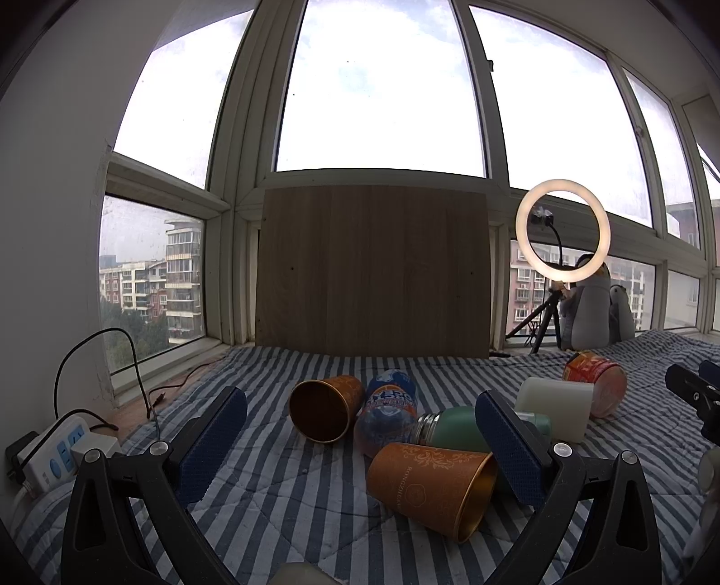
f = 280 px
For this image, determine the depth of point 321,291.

61.4 cm.

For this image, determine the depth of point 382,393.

27.7 cm.

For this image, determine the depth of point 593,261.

48.7 cm.

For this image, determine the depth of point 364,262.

61.1 cm.

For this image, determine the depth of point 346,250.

61.5 cm.

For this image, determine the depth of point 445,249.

60.5 cm.

